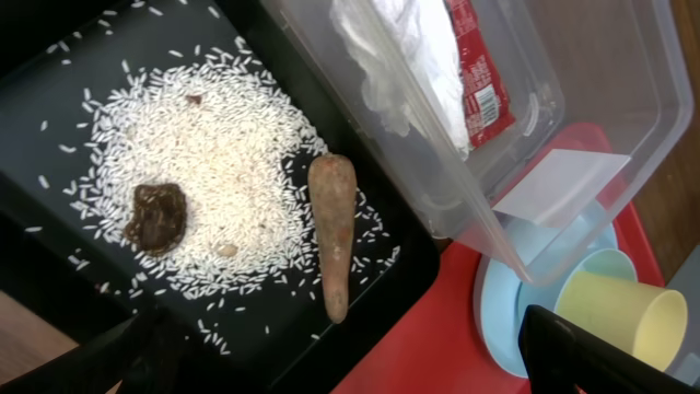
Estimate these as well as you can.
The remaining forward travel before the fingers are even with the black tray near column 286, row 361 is 11.3 centimetres.
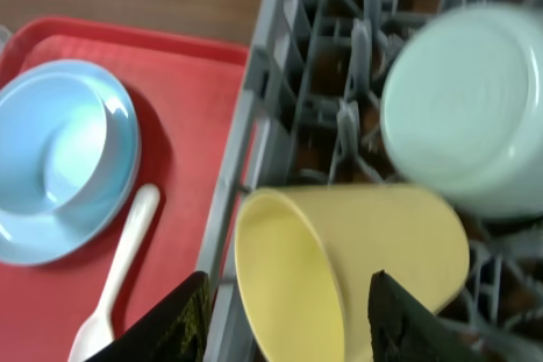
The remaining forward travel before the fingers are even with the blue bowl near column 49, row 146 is 24.3 centimetres.
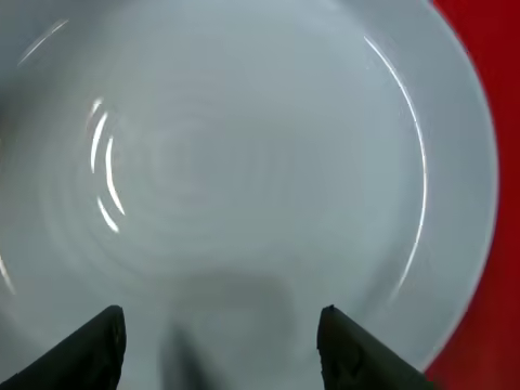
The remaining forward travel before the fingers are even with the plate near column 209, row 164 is 5.6 centimetres.
